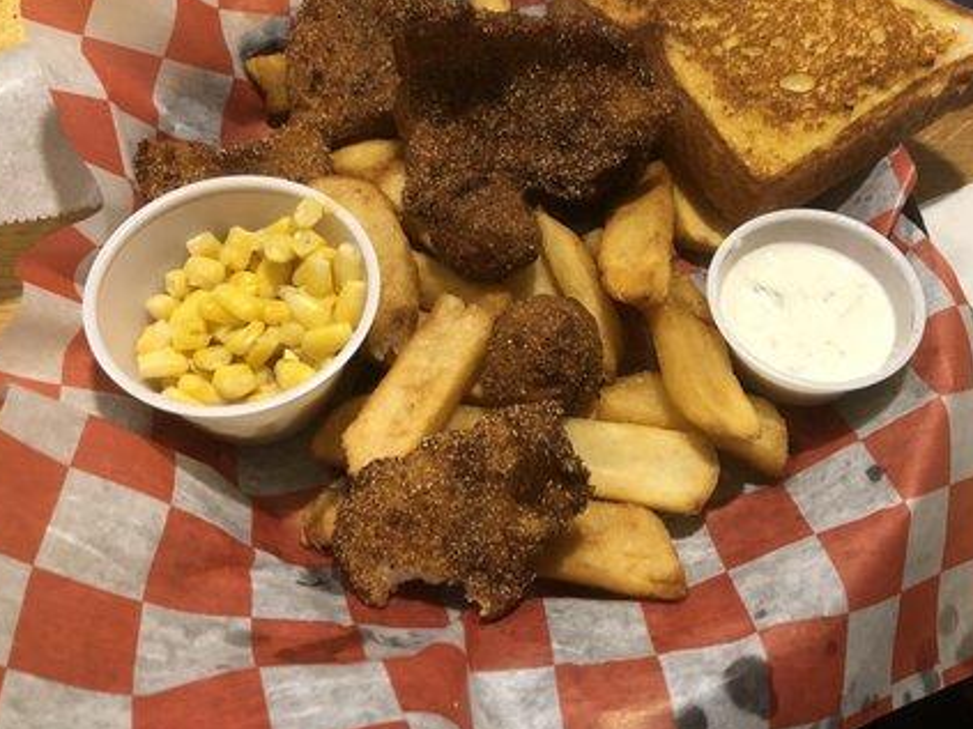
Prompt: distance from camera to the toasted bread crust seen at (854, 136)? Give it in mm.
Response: Estimated at 436 mm.

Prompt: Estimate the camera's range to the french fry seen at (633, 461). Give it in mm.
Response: Looks like 383 mm.

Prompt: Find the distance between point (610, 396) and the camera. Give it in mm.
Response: Point (610, 396) sits about 398 mm away.

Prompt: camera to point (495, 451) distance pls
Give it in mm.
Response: I'd say 362 mm.

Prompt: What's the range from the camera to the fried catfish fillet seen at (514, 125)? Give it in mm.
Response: 411 mm, roughly.

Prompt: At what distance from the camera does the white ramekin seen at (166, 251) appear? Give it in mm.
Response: 401 mm from the camera.

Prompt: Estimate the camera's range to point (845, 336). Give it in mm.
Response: Around 408 mm.

